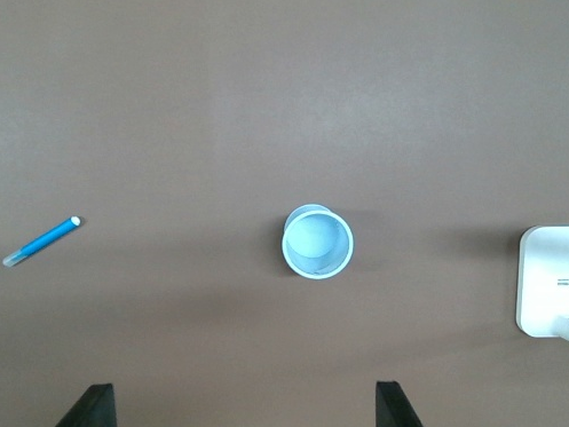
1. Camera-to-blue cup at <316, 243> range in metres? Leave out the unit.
0.653
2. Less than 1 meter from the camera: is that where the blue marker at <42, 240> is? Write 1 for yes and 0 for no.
1
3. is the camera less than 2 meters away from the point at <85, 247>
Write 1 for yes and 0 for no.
1
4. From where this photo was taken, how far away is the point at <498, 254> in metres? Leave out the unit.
0.666
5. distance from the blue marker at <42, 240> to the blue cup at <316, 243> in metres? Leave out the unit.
0.407
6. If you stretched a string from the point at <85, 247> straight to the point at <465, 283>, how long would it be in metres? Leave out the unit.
0.577
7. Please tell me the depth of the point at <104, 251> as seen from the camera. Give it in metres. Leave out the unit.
0.660
